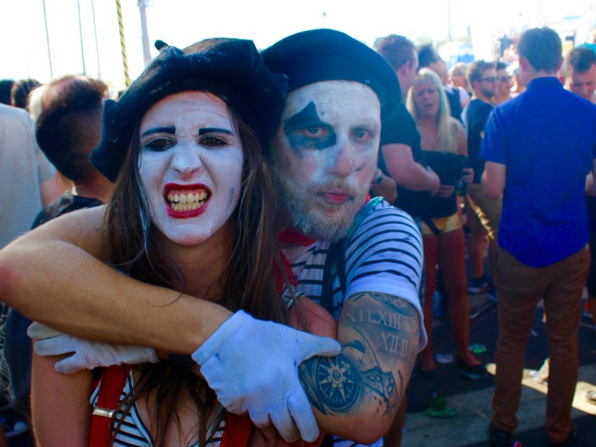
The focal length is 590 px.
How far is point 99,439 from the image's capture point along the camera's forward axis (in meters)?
1.26

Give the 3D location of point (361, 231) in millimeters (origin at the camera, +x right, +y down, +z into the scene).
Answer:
(175, 22, 1629)

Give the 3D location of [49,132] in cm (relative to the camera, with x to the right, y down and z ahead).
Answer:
(-95, -35, 229)

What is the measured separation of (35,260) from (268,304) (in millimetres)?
528

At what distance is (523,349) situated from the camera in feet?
10.8

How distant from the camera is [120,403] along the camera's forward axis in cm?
128

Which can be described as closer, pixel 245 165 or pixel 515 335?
pixel 245 165

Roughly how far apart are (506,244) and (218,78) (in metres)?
2.35

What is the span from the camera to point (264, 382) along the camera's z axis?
43.9 inches

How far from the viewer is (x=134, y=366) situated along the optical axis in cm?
134

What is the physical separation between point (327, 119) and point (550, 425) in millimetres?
2490

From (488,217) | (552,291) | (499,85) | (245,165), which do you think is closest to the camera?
(245,165)

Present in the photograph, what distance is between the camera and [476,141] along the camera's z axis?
5348mm

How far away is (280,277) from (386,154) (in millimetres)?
2280

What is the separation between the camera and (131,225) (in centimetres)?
142

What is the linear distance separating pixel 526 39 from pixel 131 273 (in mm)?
2816

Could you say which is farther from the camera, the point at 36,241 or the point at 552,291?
the point at 552,291

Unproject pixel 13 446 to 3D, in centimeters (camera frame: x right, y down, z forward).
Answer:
(-183, 144, 380)

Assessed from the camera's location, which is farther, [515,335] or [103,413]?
[515,335]

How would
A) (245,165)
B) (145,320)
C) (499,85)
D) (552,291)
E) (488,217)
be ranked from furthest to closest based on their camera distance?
(499,85) → (488,217) → (552,291) → (245,165) → (145,320)

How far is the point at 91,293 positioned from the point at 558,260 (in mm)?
2601

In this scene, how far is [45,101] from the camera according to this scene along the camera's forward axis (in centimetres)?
232

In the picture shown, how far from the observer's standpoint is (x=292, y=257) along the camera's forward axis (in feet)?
5.58
